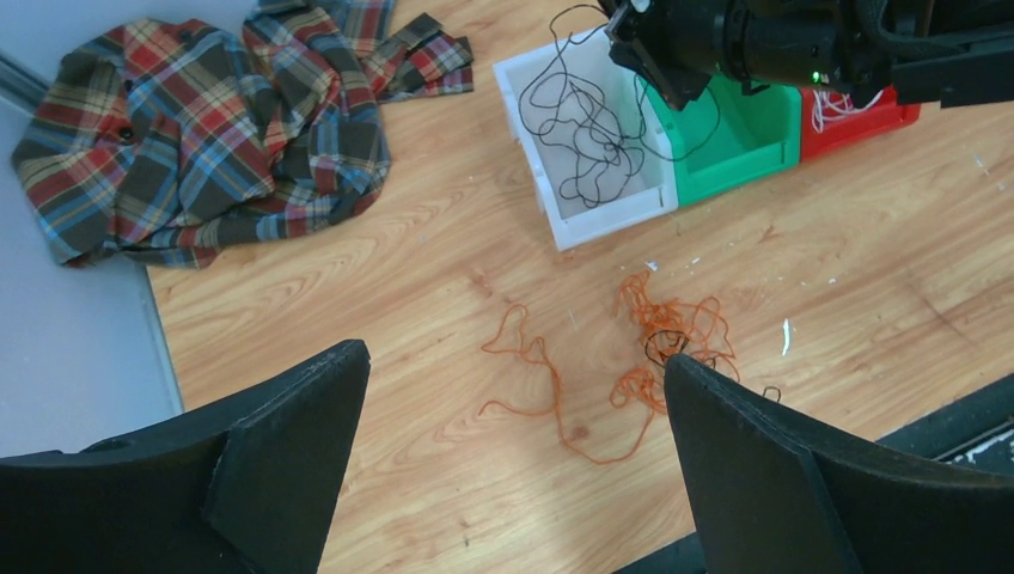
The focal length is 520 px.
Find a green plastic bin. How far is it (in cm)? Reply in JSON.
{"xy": [751, 150], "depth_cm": 51.9}
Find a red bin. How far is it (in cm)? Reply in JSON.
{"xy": [889, 116], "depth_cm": 47.7}
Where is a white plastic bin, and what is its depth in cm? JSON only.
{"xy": [579, 224], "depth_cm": 47.5}
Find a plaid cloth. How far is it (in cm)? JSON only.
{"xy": [202, 146], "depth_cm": 51.6}
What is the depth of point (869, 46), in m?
0.23
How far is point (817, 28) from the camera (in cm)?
23.9
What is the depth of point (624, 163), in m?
0.53
